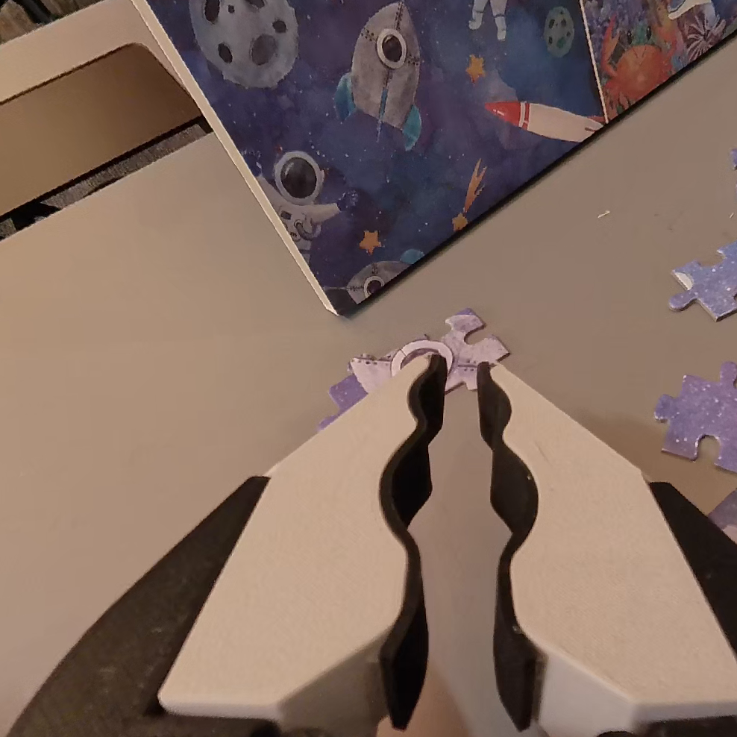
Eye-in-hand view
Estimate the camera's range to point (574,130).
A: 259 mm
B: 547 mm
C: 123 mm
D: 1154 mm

A: 259 mm

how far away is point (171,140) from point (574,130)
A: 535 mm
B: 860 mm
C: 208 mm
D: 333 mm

C: 208 mm

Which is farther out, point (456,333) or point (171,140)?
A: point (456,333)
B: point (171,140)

B: point (171,140)

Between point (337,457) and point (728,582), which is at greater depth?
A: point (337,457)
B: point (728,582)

A: point (337,457)

